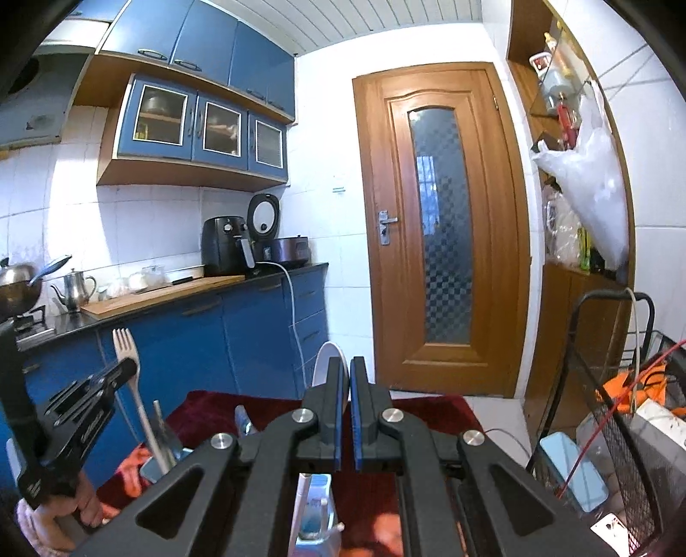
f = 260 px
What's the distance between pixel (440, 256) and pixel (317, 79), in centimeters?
140.2
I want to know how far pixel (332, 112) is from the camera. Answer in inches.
51.8
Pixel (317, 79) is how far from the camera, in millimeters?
1286
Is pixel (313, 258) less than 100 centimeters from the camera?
no
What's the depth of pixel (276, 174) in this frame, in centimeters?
141.3
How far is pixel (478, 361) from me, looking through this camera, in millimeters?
1285
